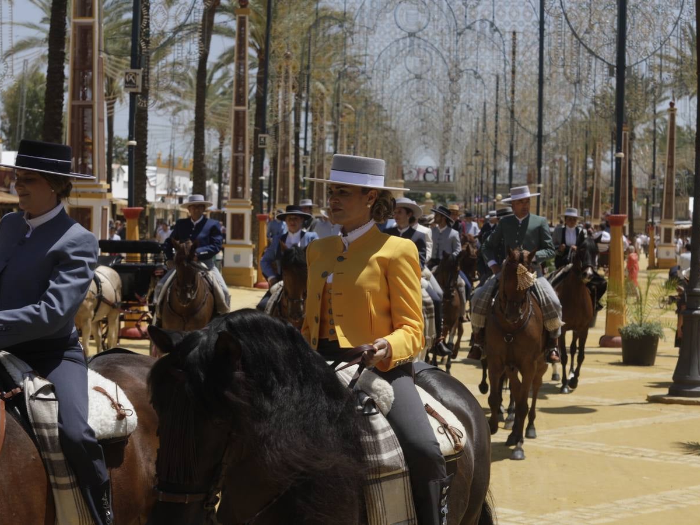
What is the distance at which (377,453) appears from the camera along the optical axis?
4166mm

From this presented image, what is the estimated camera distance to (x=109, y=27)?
35703 millimetres

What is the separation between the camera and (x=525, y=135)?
55.5m

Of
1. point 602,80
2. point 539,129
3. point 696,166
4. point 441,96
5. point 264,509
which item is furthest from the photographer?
point 441,96

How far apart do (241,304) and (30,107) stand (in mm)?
41555

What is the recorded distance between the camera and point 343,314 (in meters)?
4.51

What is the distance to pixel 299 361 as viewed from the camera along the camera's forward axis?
152 inches

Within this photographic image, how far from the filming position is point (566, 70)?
27.0m

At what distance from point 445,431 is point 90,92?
1776 cm

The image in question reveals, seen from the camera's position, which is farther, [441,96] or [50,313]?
[441,96]

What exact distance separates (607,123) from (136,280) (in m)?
24.7

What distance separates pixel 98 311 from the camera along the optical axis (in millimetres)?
15512

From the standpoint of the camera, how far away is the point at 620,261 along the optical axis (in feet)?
65.4

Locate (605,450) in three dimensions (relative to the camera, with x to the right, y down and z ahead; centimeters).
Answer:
(268, 196, 1084)

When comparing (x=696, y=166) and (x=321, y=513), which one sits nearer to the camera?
(x=321, y=513)

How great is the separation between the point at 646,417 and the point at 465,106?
36.0 metres

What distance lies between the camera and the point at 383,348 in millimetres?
4190

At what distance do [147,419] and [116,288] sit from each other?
11.0 meters

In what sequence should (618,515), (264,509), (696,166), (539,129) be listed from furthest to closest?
(539,129) → (696,166) → (618,515) → (264,509)

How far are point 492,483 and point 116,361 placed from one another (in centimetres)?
442

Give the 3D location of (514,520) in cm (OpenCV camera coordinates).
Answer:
(126, 198, 796)

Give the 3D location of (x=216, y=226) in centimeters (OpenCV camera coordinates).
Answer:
(-175, -47, 1347)

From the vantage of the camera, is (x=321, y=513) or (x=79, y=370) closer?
(x=321, y=513)
